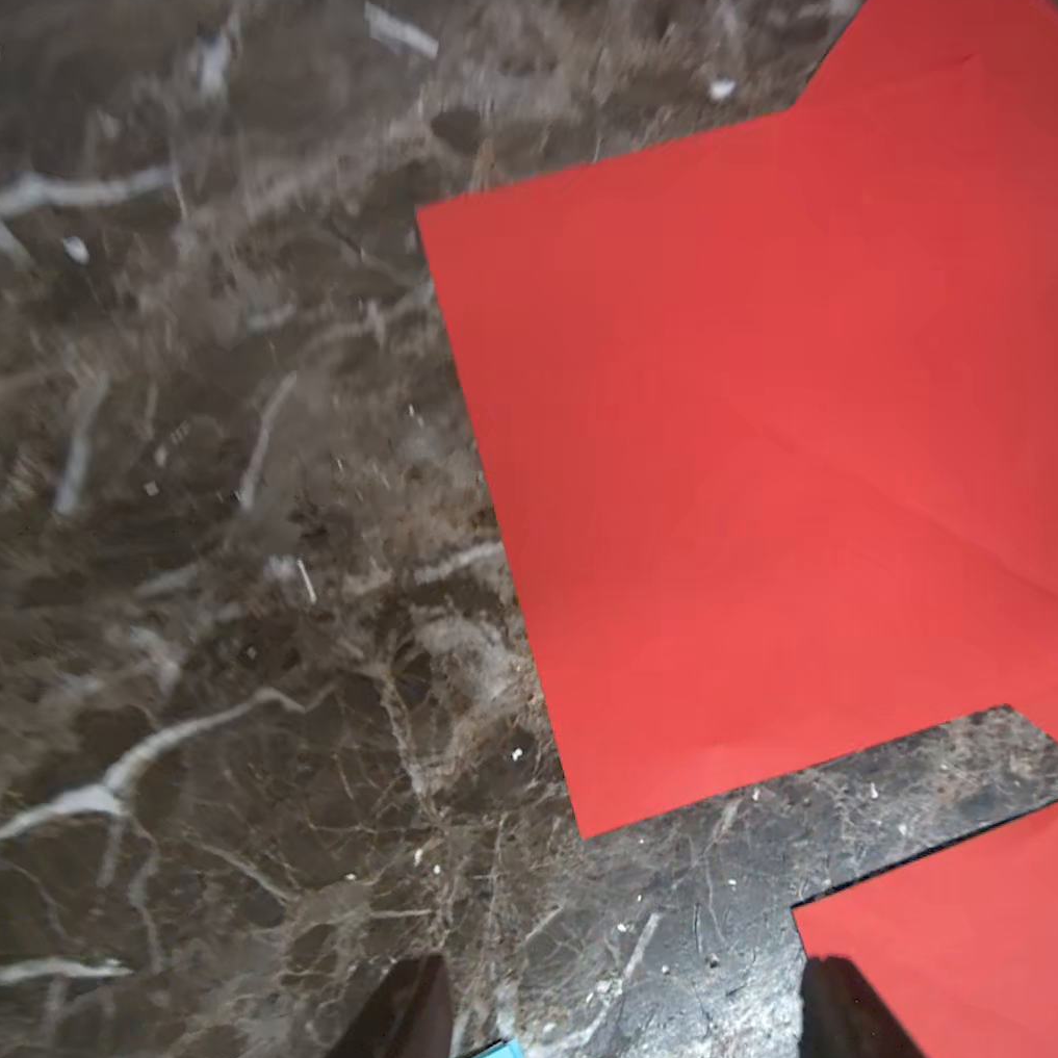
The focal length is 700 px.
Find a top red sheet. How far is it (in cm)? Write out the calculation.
Position in the image: (889, 358)
Endpoints: (843, 46), (1018, 709)
Apparent size = √((1018 − 843)² + (709 − 46)²) = 686 px
Actual size ≈ 20.8 cm
Depth = focal length × actual size ÷ apparent size = 700 × 20.8 ÷ 686 = 21.2 cm
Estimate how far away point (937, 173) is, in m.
0.227
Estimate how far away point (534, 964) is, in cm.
20.5
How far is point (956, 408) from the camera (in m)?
0.222
